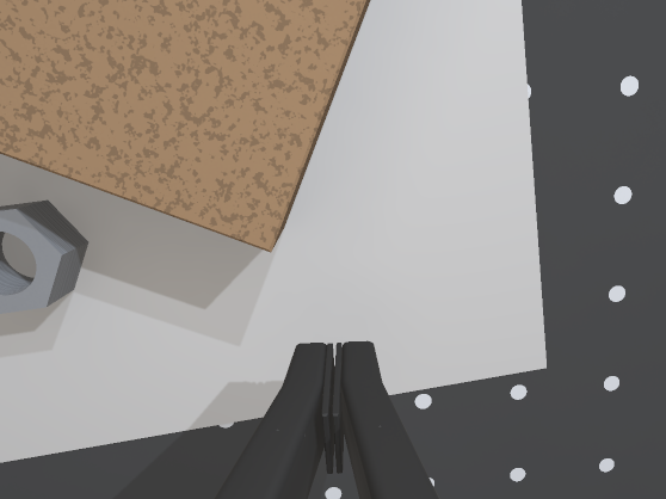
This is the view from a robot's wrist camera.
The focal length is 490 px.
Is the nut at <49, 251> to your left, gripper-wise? Yep
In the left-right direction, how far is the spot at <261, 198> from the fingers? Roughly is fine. Left by 2 cm
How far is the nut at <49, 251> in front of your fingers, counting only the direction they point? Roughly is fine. Approx. 2 cm
